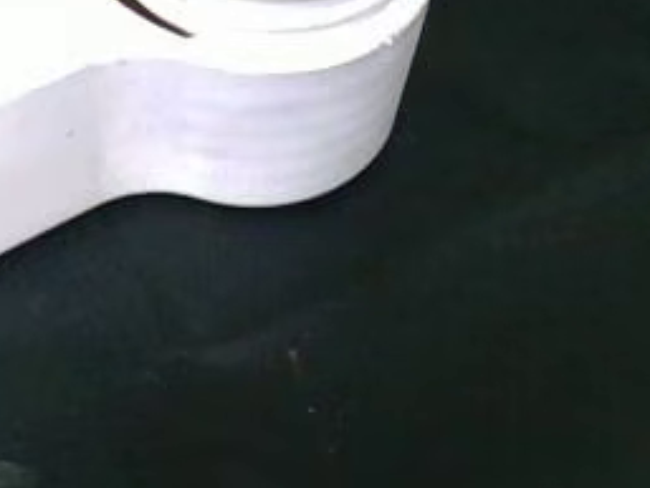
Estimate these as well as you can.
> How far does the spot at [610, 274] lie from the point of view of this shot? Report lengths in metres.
0.239 metres
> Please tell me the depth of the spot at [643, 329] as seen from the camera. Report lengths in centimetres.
23.3 centimetres
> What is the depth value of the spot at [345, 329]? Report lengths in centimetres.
22.2 centimetres
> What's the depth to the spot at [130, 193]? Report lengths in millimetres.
231 millimetres
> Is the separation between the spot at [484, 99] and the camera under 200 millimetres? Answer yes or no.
No
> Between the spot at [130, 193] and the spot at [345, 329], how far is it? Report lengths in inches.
2.2 inches
